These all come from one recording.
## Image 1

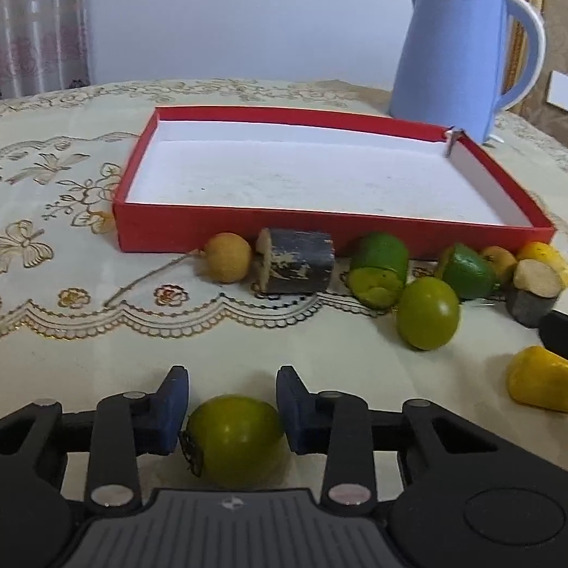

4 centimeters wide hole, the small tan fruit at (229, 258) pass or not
Yes.

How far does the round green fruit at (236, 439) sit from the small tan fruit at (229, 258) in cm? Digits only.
11.0

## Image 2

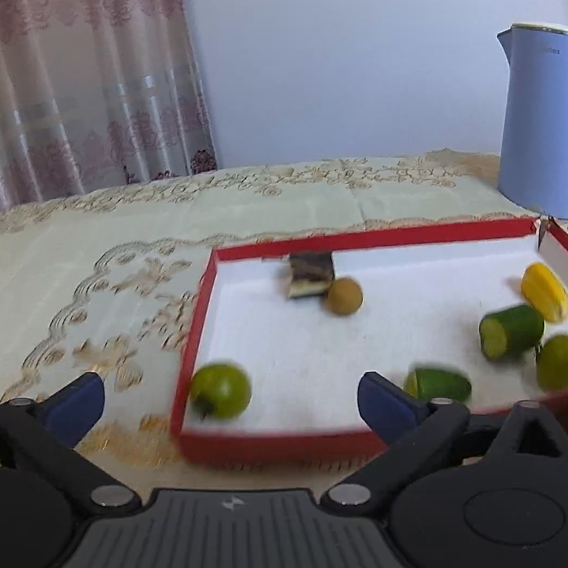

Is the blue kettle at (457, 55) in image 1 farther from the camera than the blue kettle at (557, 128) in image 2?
Yes.

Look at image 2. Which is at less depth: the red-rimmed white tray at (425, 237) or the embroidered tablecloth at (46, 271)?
red-rimmed white tray

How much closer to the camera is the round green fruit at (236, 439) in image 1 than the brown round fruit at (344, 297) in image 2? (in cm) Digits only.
16.1

